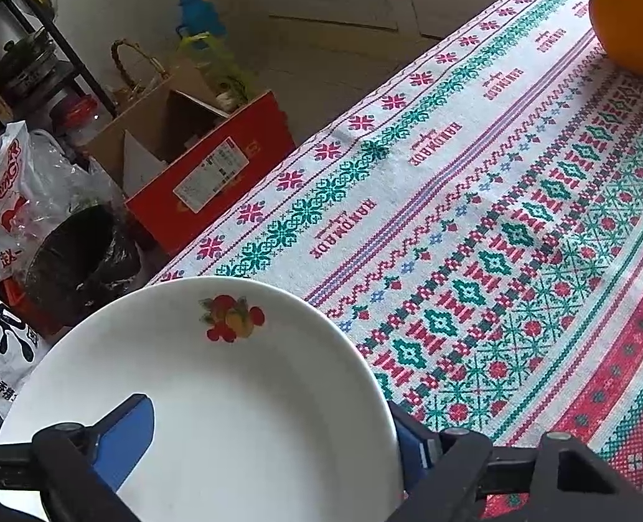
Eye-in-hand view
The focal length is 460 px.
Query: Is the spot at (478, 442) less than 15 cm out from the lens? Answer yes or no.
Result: yes
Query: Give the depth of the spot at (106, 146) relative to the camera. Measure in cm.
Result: around 89.8 cm
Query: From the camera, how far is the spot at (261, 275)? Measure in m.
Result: around 0.220 m
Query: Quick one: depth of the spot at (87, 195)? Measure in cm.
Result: around 96.1 cm
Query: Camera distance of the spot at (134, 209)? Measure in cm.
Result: around 68.4 cm
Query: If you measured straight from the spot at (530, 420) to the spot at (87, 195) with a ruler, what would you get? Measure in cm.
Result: around 103.8 cm
